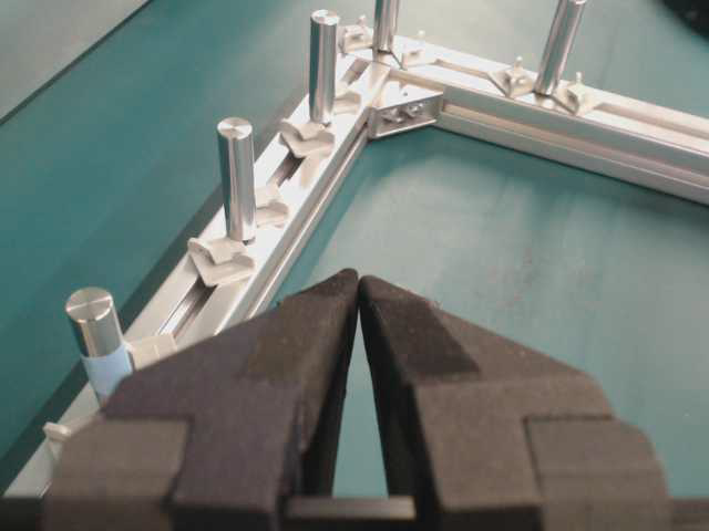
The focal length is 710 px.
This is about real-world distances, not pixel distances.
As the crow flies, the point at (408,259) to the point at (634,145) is 13 centimetres.
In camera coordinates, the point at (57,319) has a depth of 27 centimetres.
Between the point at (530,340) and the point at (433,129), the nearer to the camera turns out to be the point at (530,340).
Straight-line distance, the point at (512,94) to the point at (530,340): 12 centimetres.
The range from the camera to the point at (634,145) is 33 centimetres.
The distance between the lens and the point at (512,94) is 33 centimetres.
